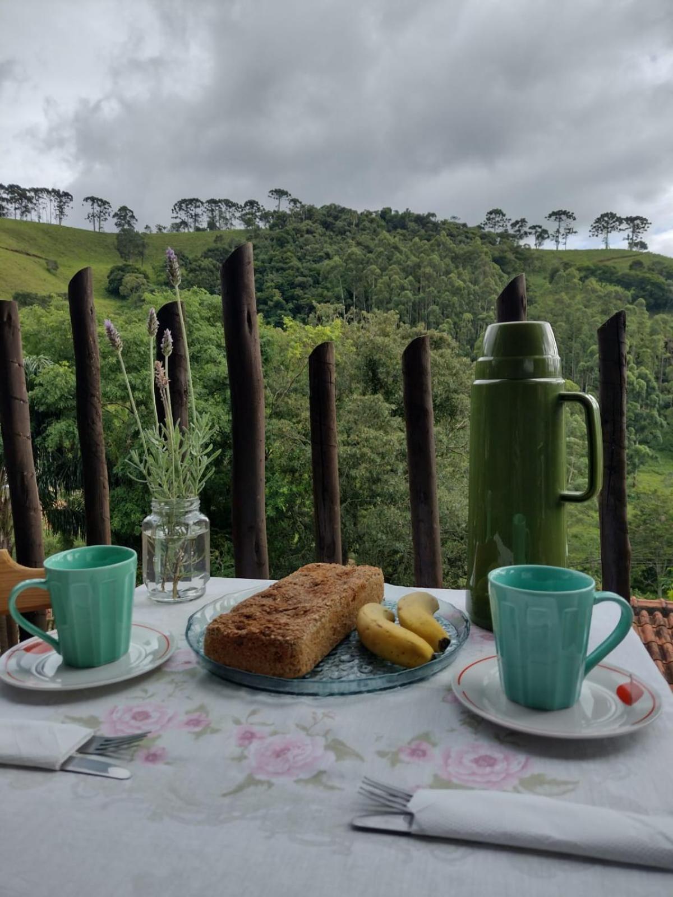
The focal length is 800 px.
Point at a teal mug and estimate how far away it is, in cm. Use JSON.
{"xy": [547, 633], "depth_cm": 59.1}
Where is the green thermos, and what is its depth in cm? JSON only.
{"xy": [521, 458], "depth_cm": 77.5}
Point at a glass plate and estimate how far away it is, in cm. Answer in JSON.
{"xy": [336, 664], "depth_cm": 68.7}
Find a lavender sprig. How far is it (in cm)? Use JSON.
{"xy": [175, 283], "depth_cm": 90.9}
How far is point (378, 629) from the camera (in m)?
0.691
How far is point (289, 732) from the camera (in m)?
0.589
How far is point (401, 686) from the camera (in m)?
0.660
